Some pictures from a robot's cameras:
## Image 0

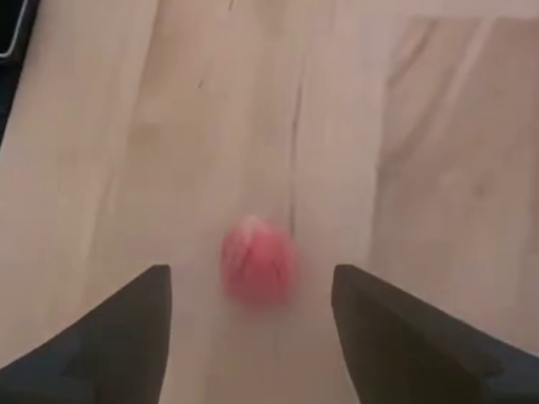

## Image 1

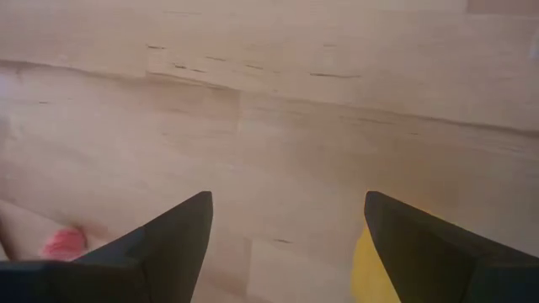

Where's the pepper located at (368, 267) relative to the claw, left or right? Right
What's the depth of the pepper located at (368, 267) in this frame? About 15.1 cm
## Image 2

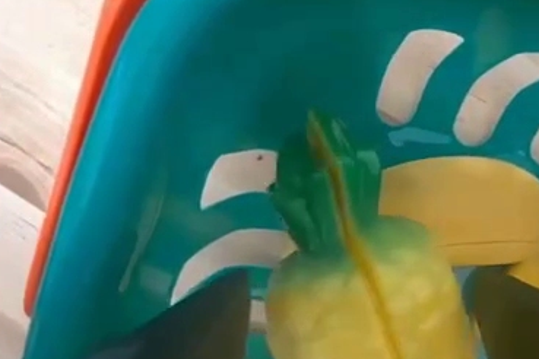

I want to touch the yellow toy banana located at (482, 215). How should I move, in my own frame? Right by 3.3 cm, then up by 0.7 cm, then forward by 2.4 cm
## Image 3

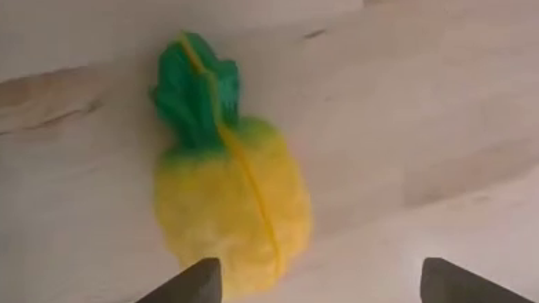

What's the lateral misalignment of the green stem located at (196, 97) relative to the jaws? Left by 3.6 cm
